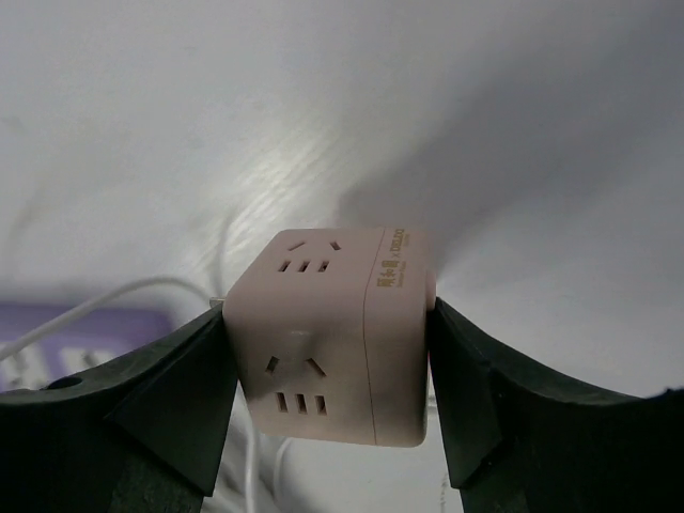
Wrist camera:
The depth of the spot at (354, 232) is 5.8 inches.
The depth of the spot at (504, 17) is 6.1 inches.
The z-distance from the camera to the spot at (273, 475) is 10.5 inches.
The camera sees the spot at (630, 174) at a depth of 6.5 inches.
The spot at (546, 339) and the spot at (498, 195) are 2.9 inches apart.
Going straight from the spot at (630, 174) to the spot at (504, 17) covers 3.1 inches.
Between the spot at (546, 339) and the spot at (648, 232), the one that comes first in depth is the spot at (648, 232).
